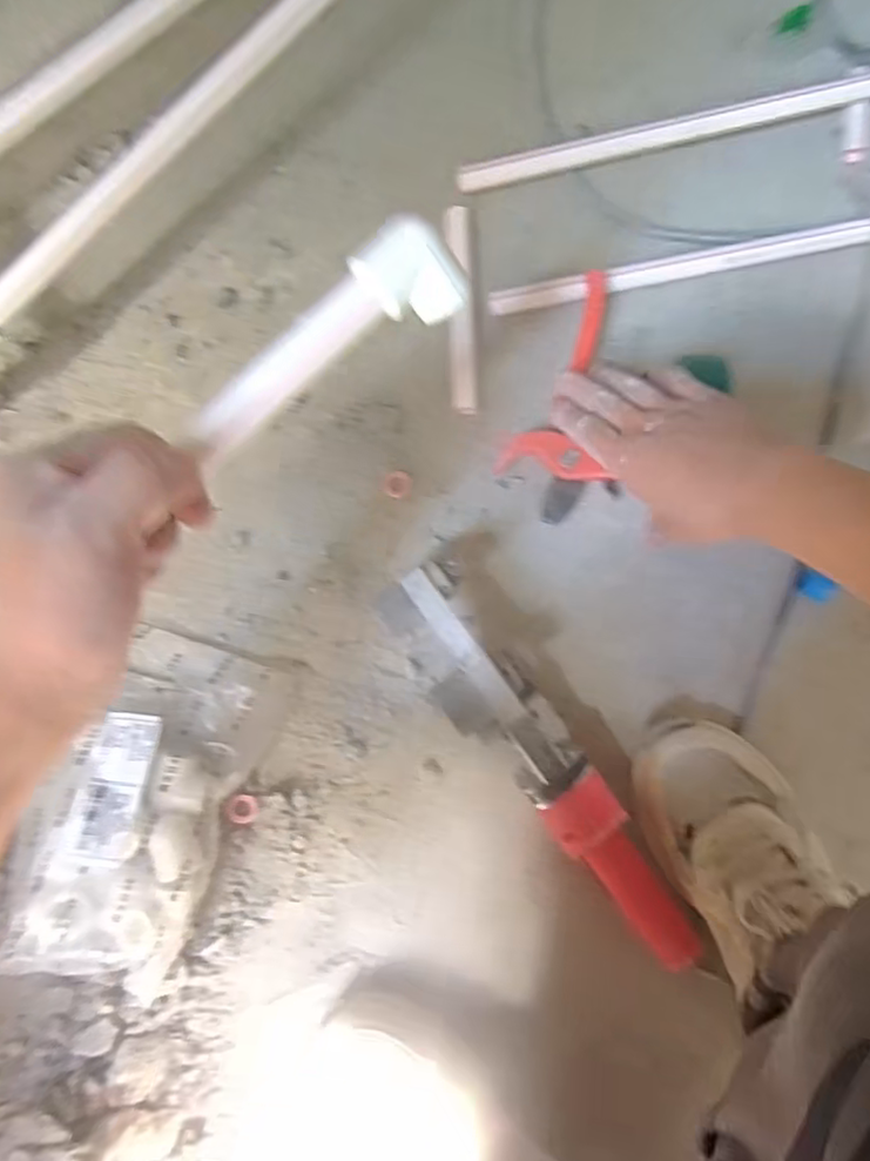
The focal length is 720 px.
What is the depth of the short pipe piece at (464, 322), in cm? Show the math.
Endpoints: (458, 204), (467, 414)
Real size ≈ 17.3 cm
Size in pixels = √((467 - 458)² + (414 - 204)²) = 210 px
Distance = focal length × real size / size in pixels = 720 × 17.3 / 210 = 59.3 cm
